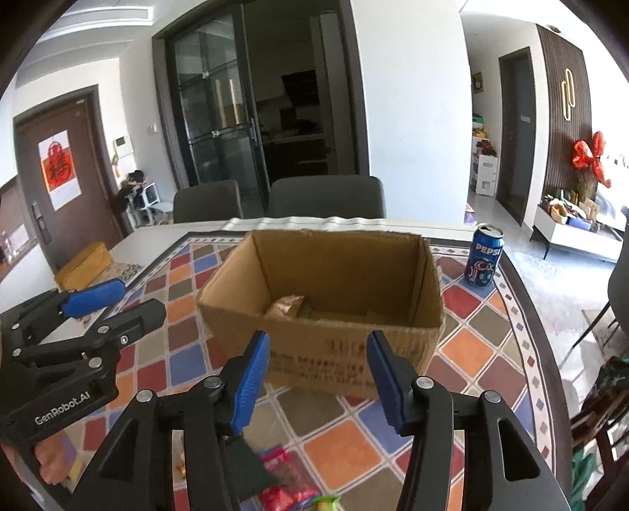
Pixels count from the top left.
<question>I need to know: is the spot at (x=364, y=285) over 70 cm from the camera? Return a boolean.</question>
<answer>False</answer>
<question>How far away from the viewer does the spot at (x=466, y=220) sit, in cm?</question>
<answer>Estimated at 162.7 cm.</answer>
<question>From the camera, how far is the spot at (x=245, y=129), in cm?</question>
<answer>Approximately 142.9 cm.</answer>
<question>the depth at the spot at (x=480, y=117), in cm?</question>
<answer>257.9 cm from the camera.</answer>
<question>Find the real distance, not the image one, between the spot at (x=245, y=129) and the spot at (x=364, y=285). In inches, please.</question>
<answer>approx 62.6 in</answer>
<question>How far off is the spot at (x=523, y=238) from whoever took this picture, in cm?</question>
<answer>Around 179.7 cm.</answer>
